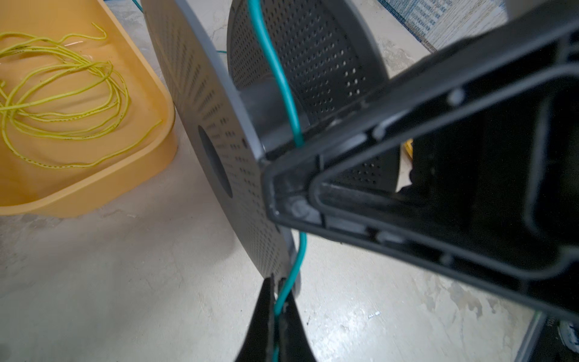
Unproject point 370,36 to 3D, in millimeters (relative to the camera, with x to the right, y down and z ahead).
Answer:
(44, -62, 97)

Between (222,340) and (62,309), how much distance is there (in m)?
0.14

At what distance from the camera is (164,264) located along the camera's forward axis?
0.678 ft

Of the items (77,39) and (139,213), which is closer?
(139,213)

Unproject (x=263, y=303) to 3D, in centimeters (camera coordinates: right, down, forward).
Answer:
(-0.5, 4.5, 7.6)

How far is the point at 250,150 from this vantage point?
6.7 cm

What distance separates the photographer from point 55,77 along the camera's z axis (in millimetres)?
251

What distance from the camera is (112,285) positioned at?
192 mm

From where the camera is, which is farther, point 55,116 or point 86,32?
point 86,32

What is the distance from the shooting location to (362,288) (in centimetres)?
23.8

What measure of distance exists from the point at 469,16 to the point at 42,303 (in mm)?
798

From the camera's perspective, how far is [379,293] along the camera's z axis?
0.24 meters

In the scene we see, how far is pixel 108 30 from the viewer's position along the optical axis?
26.0cm

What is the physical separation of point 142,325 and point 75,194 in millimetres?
124

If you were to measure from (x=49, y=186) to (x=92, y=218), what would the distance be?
5.5cm

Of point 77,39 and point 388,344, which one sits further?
point 77,39

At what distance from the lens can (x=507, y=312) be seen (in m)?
0.27
